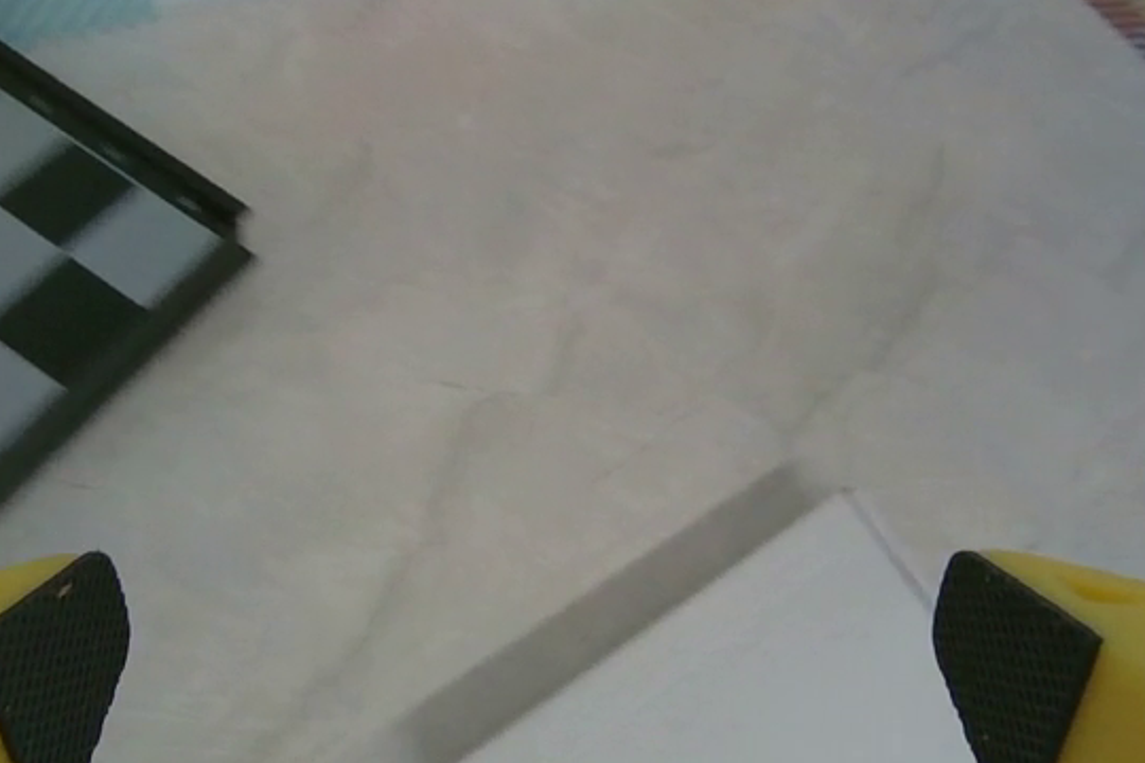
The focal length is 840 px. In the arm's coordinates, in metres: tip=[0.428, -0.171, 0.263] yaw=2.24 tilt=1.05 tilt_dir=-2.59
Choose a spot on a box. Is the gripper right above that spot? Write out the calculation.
Box: pixel (766, 685)
Where the gripper would land: (389, 755)
Offset right in the picture ≈ 0.147 m
Offset up in the picture ≈ 0.025 m
Picture right, in the arm's axes = (cos(yaw), sin(yaw)) = (cos(2.24), sin(2.24)) = (-0.620, 0.784)
Picture up, in the arm's axes = (-sin(yaw), cos(yaw)) = (-0.784, -0.620)
Move = offset right * picture right + offset up * picture up = 0.147 * (-0.620, 0.784) + 0.025 * (-0.784, -0.620) = (-0.111, 0.100) m
Goal = tip + move = (0.428, -0.171) + (-0.111, 0.100) = (0.317, -0.071) m
Distance to move = sqrt((-0.111)^2 + 0.100^2) = 0.149 m
Lined up (within 0.02 m)? 0.149 >= 0.02, so no
